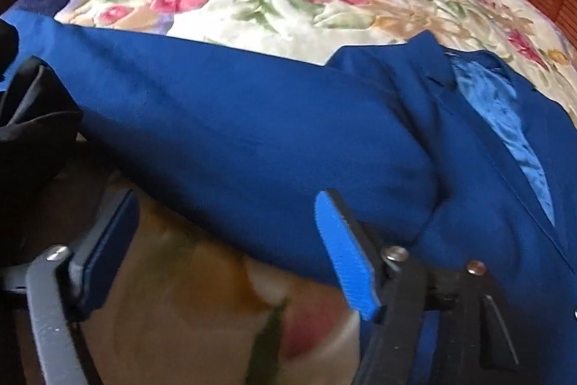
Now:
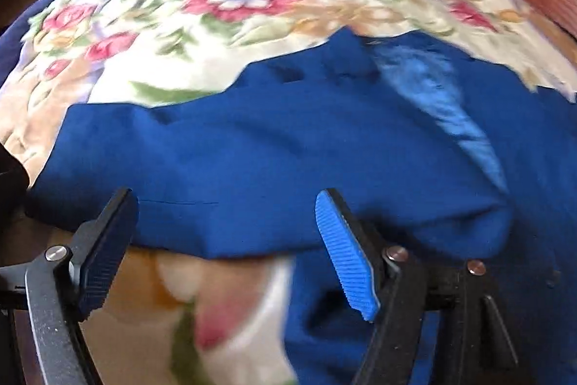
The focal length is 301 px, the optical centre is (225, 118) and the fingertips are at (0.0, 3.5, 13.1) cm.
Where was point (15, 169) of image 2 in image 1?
[72, 111]
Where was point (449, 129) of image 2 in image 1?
[514, 153]
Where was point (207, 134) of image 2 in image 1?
[309, 108]
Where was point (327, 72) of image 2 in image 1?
[414, 73]
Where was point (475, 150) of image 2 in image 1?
[533, 177]
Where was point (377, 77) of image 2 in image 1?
[455, 88]
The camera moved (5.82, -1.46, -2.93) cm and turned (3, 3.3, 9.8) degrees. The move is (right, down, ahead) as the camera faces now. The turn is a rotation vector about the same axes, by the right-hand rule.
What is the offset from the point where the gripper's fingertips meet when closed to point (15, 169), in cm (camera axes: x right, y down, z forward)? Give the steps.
Same point in image 1: (72, 111)
Lens distortion: too large to triangulate
Depth by eye ≈ 16.5 cm
Right of the camera ≈ -14.2 cm
Down from the camera ≈ 3.4 cm
From the fingertips = (right, down, depth) - fingertips = (-14.2, 3.4, 16.5) - (0.0, 3.5, 13.1) = (-14.2, -0.1, 3.4) cm
Would the fingertips close on that exact spot? no
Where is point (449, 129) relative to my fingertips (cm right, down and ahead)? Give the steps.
Same point in image 1: (514, 153)
Lens distortion: too large to triangulate
Depth by eye ≈ 24.0 cm
Right of the camera ≈ 22.5 cm
Down from the camera ≈ 1.1 cm
From the fingertips = (right, down, depth) - fingertips = (22.5, 1.1, 24.0) - (0.0, 3.5, 13.1) = (22.5, -2.4, 10.9) cm
Would the fingertips close on that exact spot? no
